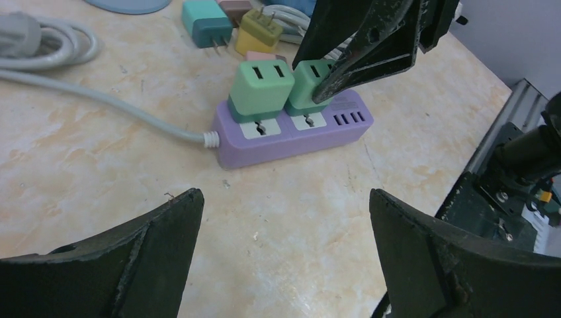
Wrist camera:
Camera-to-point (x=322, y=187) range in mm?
284 mm
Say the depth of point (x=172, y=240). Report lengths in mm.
110 mm
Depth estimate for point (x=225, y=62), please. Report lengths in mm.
314 mm
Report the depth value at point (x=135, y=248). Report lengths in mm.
84 mm
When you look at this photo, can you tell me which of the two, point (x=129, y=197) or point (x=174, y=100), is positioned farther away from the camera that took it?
point (x=174, y=100)
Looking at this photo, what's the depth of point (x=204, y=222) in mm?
226 mm
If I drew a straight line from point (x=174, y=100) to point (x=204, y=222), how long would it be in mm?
120 mm
